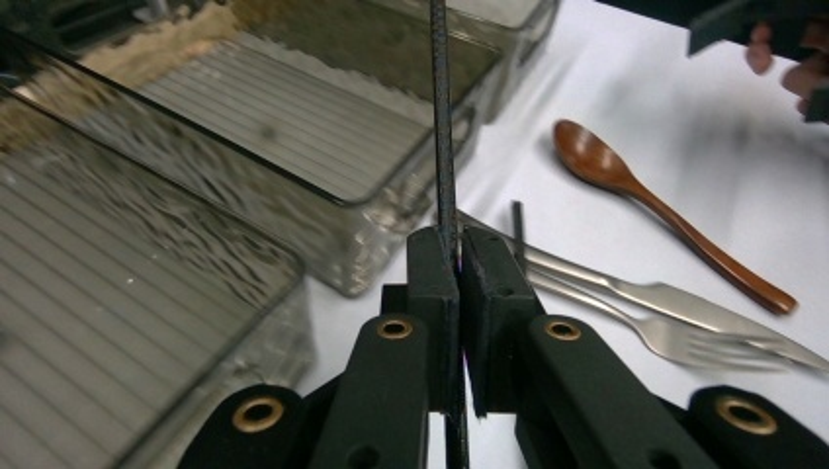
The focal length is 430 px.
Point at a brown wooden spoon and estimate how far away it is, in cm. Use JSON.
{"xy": [591, 161], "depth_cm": 29.2}
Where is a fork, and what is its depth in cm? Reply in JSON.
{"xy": [698, 346], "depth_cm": 22.5}
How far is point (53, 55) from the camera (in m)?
0.210
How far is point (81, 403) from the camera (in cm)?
18.2
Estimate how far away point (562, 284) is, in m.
0.242
